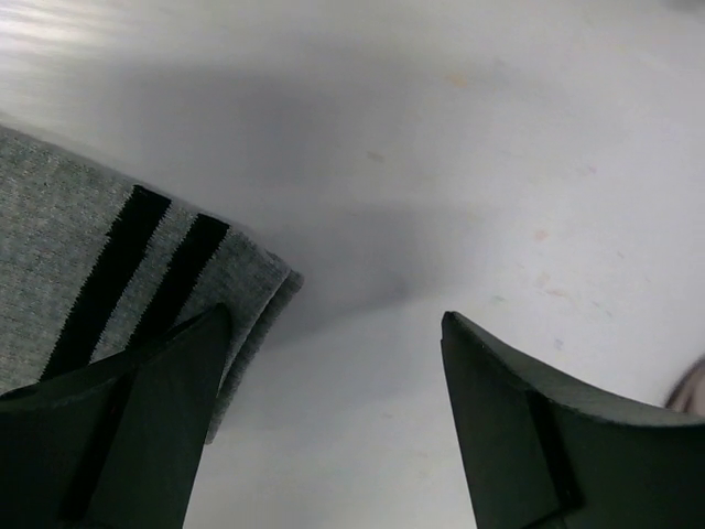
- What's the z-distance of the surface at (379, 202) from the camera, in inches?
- About 6.7 inches
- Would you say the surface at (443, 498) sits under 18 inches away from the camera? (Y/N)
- Y
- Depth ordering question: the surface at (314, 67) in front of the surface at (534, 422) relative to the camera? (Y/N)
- N
